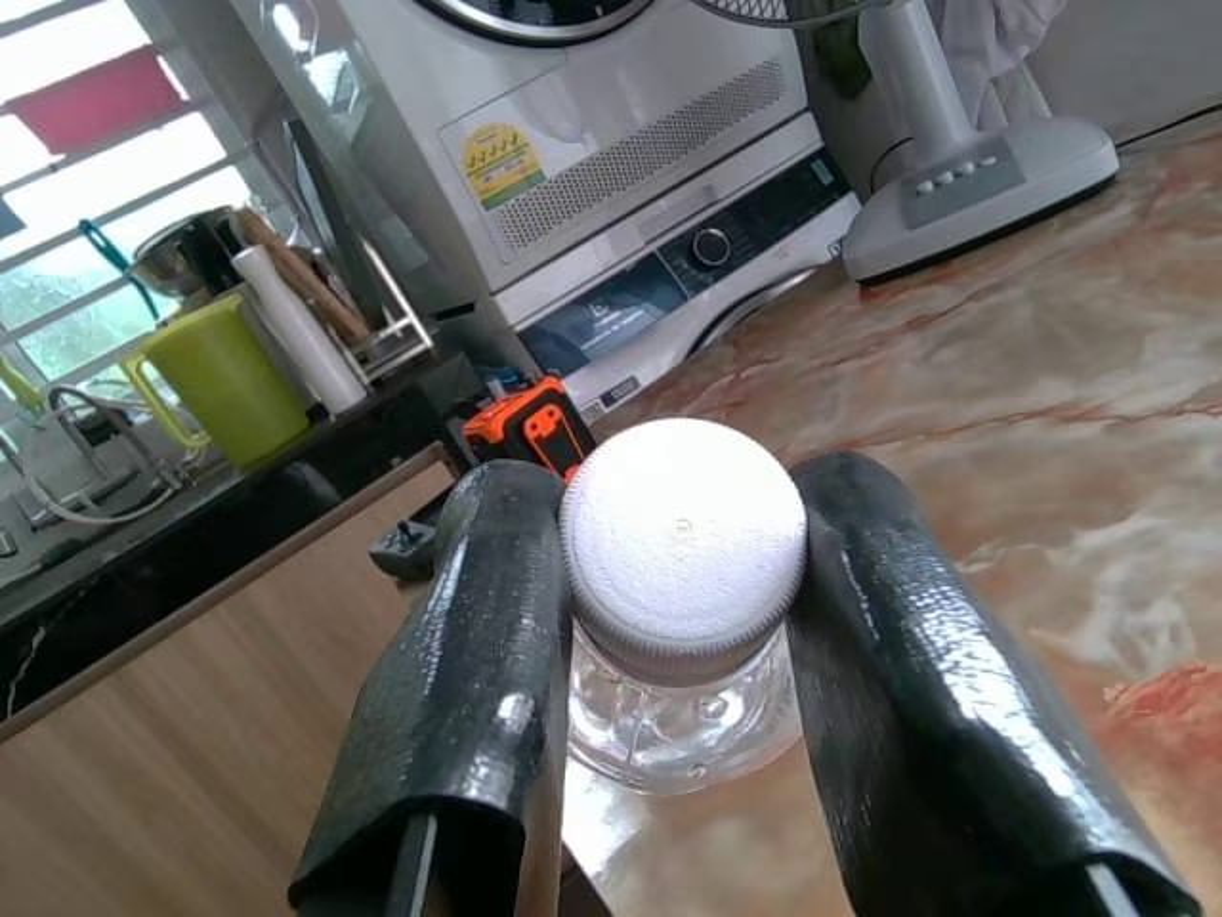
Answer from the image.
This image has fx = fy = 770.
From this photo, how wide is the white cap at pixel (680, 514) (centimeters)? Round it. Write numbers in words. three centimetres
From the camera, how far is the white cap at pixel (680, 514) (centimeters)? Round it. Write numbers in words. nine centimetres
